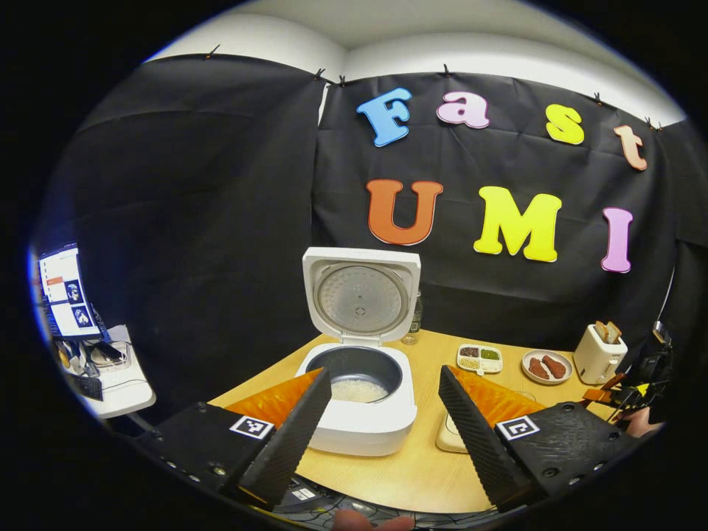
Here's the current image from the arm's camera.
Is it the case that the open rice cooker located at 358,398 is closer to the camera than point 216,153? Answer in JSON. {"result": true}
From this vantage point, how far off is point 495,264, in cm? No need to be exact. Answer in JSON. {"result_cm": 76}
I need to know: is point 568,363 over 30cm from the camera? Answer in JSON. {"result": true}
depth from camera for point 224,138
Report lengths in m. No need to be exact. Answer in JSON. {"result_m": 0.65}
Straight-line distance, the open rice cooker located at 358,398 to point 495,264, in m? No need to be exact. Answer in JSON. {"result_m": 0.70}
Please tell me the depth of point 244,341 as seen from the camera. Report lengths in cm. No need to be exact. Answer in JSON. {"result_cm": 86}
